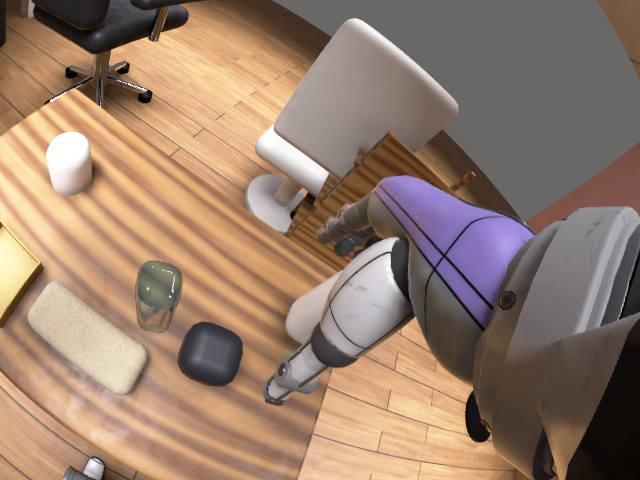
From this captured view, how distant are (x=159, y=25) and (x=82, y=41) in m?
0.389

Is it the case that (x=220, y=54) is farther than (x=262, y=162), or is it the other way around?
(x=220, y=54)

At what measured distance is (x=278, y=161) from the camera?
46.99 inches

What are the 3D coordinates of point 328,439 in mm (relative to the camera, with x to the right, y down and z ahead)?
(42, 975, 1192)

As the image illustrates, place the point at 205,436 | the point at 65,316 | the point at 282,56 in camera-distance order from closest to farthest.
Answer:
the point at 65,316 → the point at 205,436 → the point at 282,56

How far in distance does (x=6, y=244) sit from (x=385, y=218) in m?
0.579

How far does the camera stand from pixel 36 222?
0.337 metres

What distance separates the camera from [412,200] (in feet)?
0.322

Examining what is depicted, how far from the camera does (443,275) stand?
6.6 centimetres

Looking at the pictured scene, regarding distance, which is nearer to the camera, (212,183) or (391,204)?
(391,204)

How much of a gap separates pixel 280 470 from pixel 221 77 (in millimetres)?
2536

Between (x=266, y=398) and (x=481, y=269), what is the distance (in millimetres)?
128

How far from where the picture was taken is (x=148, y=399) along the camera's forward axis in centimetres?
34.0

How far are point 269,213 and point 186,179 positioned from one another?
3.487 ft

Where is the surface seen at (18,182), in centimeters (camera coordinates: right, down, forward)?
(-57.3, -10.9, 33.1)

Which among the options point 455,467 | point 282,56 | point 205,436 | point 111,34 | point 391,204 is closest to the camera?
point 391,204

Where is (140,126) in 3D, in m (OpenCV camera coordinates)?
(-1.080, -0.683, 1.428)

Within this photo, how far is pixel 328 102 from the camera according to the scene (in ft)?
2.992

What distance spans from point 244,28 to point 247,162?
2.335m

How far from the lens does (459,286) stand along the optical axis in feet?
0.199

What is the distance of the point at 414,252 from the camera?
0.261ft

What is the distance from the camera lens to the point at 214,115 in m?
1.812

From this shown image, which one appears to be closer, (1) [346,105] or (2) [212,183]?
(1) [346,105]
